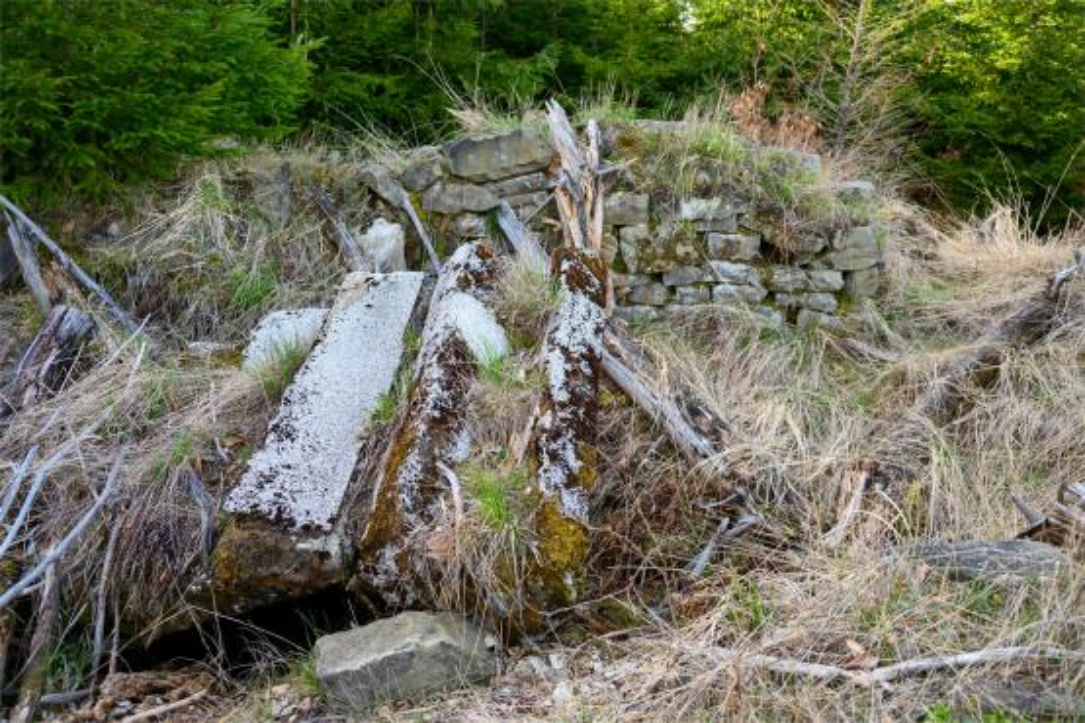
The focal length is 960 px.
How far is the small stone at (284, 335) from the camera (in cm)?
433.6
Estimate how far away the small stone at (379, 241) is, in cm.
544.9
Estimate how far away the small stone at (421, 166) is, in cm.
555.5
